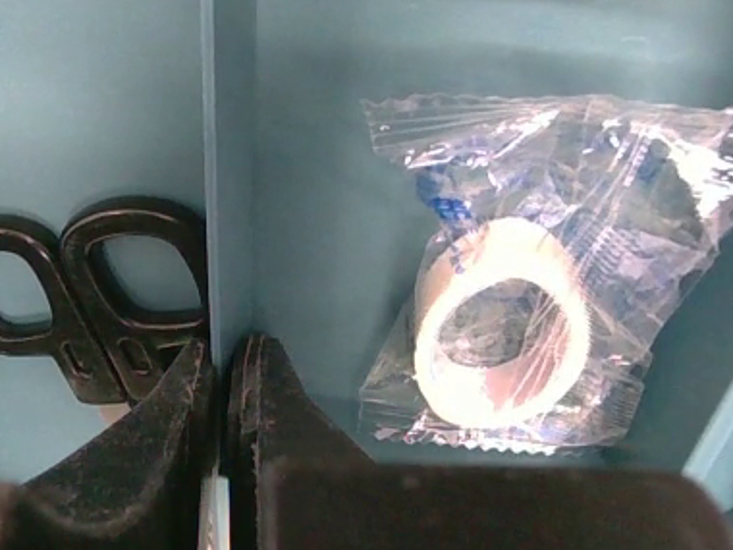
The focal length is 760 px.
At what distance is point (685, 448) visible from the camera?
0.434ft

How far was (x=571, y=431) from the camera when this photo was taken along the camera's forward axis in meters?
0.153

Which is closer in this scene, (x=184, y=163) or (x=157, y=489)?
(x=157, y=489)

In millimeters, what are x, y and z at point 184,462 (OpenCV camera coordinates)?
(-22, 23, 90)

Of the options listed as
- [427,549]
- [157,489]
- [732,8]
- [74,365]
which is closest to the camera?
[427,549]

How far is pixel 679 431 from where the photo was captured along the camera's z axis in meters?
0.134

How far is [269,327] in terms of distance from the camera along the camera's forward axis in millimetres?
150

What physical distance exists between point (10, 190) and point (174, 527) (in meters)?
0.080

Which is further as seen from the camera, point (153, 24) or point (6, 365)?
point (6, 365)

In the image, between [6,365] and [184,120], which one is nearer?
[184,120]

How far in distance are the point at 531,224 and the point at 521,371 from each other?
3.0 cm

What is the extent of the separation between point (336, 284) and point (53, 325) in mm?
57

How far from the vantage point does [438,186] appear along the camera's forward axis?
0.415ft

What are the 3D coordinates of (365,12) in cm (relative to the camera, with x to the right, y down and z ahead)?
(0.0, -3.9, 11.3)

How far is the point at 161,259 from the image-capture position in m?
0.139

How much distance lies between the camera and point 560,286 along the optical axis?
13.1 centimetres

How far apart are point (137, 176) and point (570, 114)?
71 millimetres

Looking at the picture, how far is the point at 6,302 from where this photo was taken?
0.485 ft

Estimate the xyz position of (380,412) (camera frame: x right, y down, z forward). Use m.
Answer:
(0.003, 0.029, 0.161)

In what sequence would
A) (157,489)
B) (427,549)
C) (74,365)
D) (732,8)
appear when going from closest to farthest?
(427,549) → (157,489) → (732,8) → (74,365)

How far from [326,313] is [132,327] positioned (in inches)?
1.49

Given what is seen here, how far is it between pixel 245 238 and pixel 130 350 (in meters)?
0.037

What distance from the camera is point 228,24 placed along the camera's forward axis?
0.341ft
